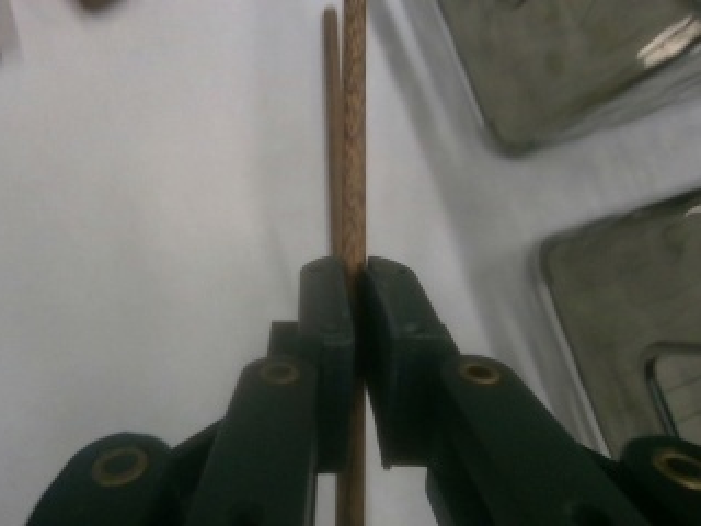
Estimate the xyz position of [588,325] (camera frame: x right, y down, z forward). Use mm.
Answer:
(71, 19, 148)

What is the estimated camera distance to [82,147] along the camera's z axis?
139 millimetres

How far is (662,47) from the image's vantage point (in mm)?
103

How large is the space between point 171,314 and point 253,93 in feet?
0.25

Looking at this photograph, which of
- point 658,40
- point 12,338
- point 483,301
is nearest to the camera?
point 658,40

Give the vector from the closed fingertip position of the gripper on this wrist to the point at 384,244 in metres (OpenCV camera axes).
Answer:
(0.011, -0.013, 0.043)

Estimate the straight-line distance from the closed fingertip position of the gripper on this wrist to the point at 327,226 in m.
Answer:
0.04

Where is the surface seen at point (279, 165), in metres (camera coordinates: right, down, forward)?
(-0.023, -0.031, 0.151)

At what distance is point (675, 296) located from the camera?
0.12 m

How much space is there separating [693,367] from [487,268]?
0.193 ft

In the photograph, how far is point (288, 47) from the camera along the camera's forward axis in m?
0.16

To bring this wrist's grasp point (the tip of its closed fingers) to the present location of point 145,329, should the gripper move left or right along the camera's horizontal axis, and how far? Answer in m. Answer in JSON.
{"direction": "left", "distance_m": 0.060}

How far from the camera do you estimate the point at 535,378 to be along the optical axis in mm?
160

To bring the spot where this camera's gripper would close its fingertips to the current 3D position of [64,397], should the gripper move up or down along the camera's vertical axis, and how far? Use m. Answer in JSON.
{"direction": "down", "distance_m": 0.032}

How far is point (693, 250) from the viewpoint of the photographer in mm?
109

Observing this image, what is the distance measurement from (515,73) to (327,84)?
2.27 inches

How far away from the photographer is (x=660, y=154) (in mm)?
179

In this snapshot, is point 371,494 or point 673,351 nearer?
point 673,351

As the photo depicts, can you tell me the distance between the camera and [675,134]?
7.12 inches

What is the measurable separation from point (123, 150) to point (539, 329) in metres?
0.14

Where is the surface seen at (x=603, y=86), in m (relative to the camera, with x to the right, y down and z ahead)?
(0.061, -0.043, 0.120)

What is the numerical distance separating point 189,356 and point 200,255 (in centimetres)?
3.1

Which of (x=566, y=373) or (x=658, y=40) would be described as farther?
(x=566, y=373)

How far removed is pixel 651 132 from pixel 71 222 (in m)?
0.20

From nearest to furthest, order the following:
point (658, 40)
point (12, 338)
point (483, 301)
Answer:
point (658, 40) → point (12, 338) → point (483, 301)

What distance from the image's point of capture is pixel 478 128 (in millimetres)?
166

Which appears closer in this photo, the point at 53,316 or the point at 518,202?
the point at 53,316
